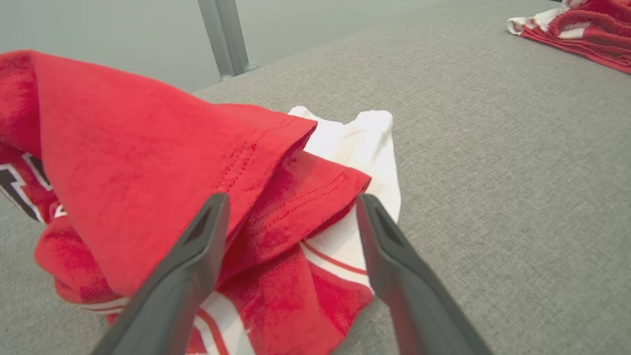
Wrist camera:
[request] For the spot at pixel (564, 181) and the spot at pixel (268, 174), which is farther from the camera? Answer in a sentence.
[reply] The spot at pixel (564, 181) is further.
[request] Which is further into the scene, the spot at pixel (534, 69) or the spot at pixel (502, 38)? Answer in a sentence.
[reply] The spot at pixel (502, 38) sits farther back.
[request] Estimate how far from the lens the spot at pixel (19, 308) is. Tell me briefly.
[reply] Close to 0.161 metres.
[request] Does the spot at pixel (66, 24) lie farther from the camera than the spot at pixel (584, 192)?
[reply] yes
